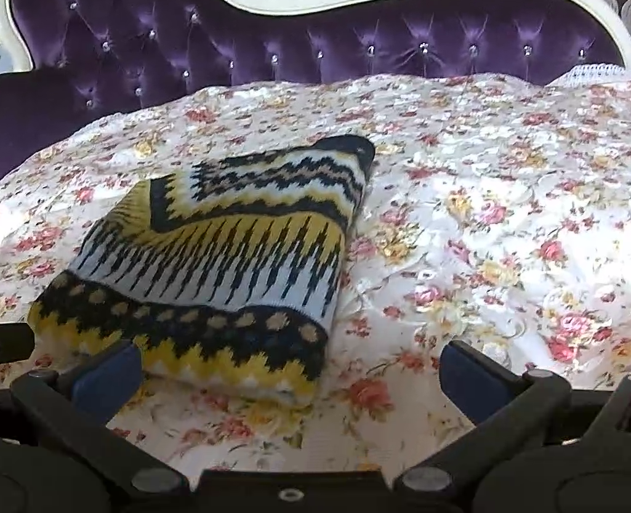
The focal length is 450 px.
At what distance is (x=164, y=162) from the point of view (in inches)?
21.01

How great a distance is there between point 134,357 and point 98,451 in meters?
0.058

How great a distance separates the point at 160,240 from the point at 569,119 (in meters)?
0.482

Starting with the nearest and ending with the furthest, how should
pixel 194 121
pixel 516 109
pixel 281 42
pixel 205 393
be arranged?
1. pixel 205 393
2. pixel 516 109
3. pixel 194 121
4. pixel 281 42

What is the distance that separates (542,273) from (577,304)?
37 millimetres

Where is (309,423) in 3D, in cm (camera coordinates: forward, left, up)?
(20.4, 0.2, -7.8)

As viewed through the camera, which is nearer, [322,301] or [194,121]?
[322,301]

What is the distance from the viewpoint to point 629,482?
0.048 metres

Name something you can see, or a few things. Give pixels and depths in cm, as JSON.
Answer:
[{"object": "floral sheet", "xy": [566, 255], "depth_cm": 31.4}]

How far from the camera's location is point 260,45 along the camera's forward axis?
0.782m

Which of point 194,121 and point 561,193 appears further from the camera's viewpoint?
point 194,121

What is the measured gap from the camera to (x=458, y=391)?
113 mm

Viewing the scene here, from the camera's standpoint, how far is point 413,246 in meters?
0.326

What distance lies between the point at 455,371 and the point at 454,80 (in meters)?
0.665

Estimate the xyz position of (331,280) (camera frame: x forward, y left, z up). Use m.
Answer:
(0.260, -0.009, -0.014)

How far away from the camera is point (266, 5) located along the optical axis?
764 millimetres

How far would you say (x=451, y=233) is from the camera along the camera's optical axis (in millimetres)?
336

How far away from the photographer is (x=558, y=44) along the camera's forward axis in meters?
0.611
